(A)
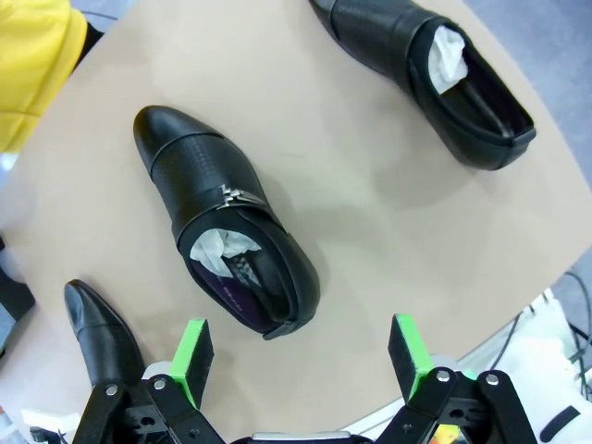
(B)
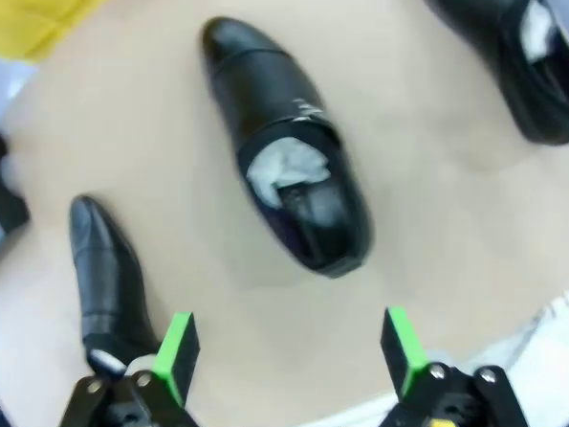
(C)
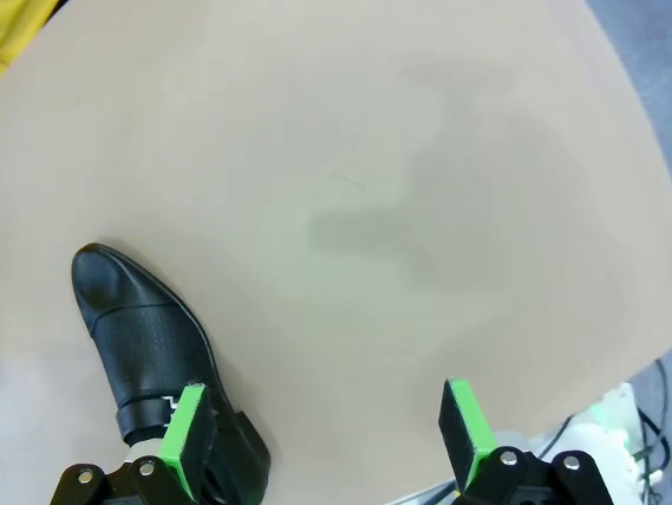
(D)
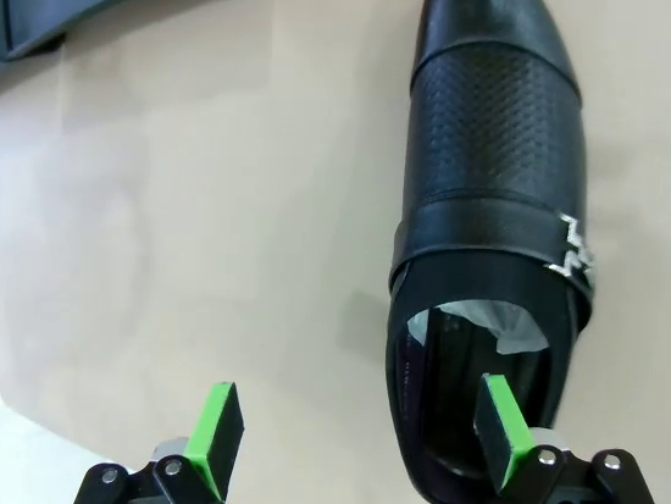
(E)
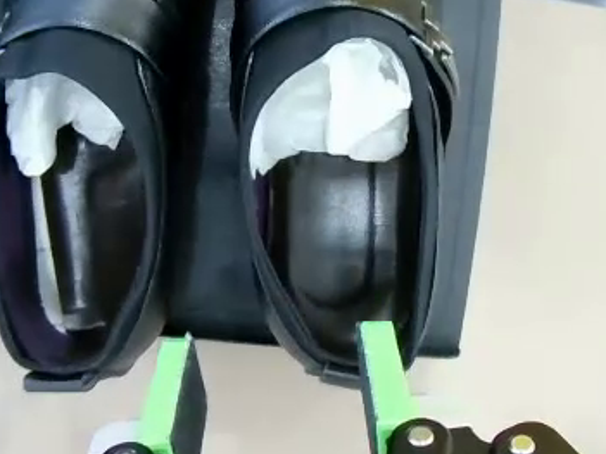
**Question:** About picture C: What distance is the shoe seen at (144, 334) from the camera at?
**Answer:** Estimated at 31.6 centimetres.

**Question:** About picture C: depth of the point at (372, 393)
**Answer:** About 35.9 centimetres from the camera.

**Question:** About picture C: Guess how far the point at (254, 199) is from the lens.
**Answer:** About 33.4 centimetres from the camera.

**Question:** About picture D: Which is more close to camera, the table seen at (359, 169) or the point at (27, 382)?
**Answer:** The table seen at (359, 169) is nearer the lens.

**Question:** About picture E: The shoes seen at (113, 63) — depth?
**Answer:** It's 17.9 centimetres away.

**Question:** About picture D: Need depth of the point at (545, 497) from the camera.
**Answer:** About 7.5 centimetres from the camera.

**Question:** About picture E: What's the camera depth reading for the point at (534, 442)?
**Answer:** Around 9.3 centimetres.

